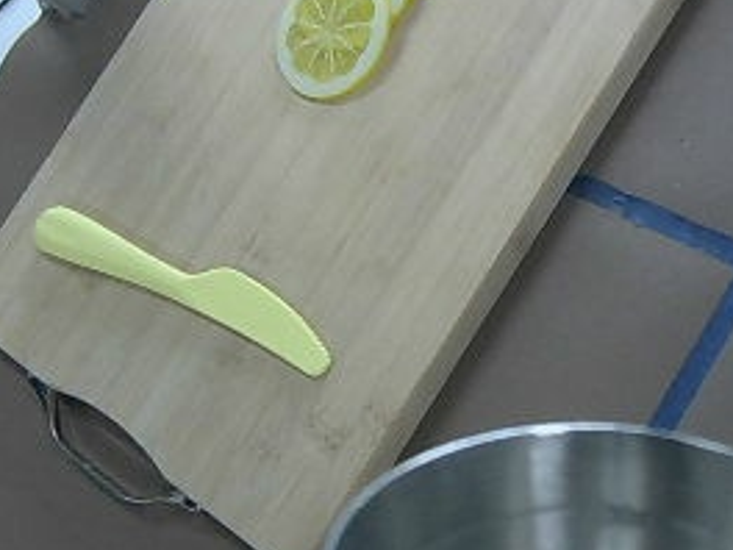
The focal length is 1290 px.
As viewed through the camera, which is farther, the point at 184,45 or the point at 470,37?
the point at 184,45

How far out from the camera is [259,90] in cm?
58.0

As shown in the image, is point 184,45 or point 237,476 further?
point 184,45

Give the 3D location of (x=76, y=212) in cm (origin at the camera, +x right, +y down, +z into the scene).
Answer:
(-13.1, -2.8, 60.3)

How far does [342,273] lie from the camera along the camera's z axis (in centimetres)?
52.6

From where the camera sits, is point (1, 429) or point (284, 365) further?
point (1, 429)

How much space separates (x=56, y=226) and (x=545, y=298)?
0.764ft

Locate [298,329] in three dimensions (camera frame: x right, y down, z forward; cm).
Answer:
(-2.7, 2.2, 52.4)

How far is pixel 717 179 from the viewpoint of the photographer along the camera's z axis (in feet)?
1.58

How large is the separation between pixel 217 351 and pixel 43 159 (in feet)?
0.55

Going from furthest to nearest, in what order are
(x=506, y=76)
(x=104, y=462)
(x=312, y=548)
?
(x=104, y=462) > (x=506, y=76) > (x=312, y=548)

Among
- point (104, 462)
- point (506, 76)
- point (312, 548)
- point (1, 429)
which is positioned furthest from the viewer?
point (1, 429)

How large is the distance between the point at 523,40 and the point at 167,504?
0.793 feet

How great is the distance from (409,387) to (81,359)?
160 millimetres

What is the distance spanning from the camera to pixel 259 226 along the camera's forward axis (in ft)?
1.82

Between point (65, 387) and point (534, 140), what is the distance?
0.757ft

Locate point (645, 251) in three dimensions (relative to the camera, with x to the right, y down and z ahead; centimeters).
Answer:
(10.6, -0.9, 48.5)

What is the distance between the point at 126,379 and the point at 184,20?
0.17 meters

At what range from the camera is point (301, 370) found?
1.697 feet

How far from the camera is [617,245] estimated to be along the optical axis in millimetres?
492

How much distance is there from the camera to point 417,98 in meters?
0.54

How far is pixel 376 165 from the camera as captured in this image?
0.54m

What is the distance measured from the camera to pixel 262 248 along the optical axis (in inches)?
21.61
